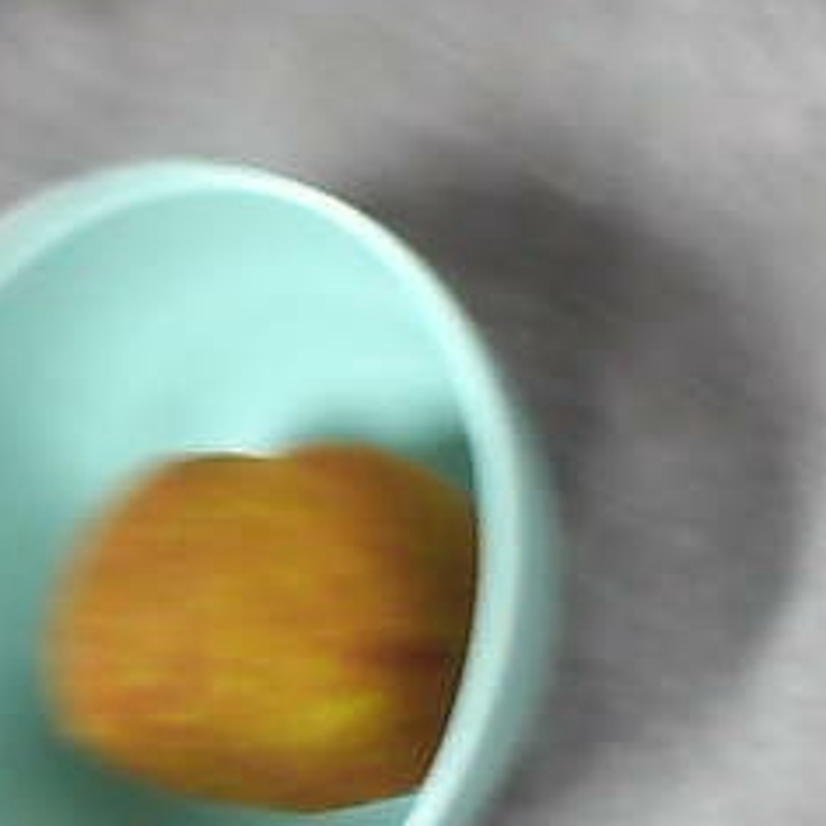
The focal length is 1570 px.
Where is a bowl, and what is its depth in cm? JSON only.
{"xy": [148, 313], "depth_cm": 25.5}
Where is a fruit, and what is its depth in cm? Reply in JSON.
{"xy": [264, 610], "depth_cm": 22.3}
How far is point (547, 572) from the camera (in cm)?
23.6
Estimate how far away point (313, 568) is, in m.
0.223
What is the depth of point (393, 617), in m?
0.221
